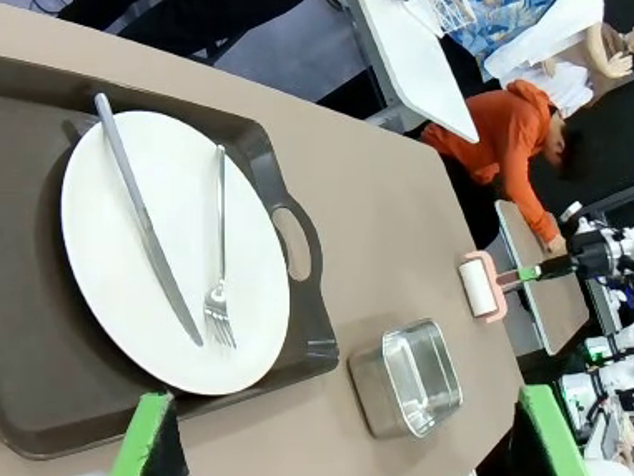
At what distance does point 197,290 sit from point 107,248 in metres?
0.096

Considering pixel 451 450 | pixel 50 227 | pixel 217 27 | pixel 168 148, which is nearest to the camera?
pixel 50 227

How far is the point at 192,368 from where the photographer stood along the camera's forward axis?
0.459 m

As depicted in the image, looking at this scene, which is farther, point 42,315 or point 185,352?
point 185,352

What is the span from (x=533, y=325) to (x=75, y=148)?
6.950ft

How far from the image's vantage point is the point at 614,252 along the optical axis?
1032mm

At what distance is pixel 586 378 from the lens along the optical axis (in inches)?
80.69

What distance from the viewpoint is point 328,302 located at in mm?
703

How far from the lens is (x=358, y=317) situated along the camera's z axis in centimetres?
74.1

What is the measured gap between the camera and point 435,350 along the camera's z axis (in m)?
0.784

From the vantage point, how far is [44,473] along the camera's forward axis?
34.0cm

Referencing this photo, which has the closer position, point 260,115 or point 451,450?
point 260,115

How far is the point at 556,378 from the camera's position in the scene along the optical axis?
2.196 m

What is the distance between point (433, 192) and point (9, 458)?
973mm

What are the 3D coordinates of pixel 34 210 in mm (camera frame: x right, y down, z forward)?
(-207, -20, 410)

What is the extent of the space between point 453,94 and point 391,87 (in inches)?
18.47

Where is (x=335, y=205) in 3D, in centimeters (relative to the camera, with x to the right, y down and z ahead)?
(2.4, -4.3, 80.2)

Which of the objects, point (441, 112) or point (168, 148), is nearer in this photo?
point (168, 148)

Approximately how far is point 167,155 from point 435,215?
0.690m

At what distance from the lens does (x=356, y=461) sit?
62.2 centimetres

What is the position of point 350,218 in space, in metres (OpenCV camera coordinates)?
(0.045, -0.026, 0.825)

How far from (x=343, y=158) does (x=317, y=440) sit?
1.435 ft

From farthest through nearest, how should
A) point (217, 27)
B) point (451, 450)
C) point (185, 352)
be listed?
point (217, 27) → point (451, 450) → point (185, 352)
